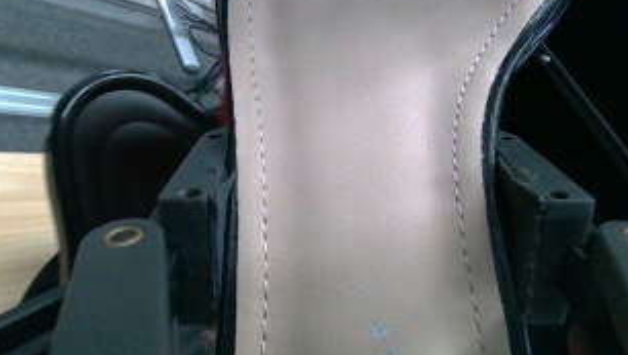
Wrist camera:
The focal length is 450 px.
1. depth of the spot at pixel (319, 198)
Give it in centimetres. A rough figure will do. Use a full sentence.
From the lens, the spot at pixel (319, 198) is about 9cm away.
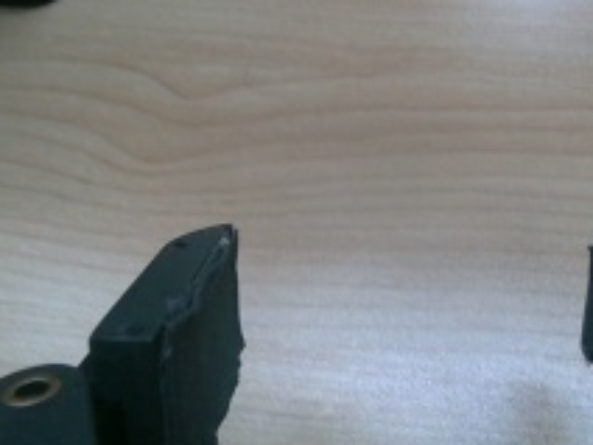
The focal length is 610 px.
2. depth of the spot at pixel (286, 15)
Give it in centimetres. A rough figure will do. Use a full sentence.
From the lens, the spot at pixel (286, 15) is about 21cm away.
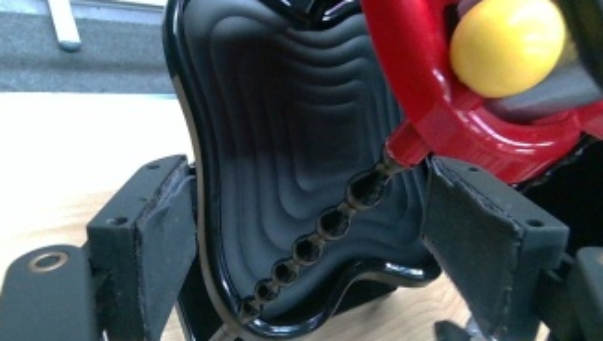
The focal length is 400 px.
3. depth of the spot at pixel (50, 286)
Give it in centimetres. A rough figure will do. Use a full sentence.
From the lens, the spot at pixel (50, 286) is about 6cm away.
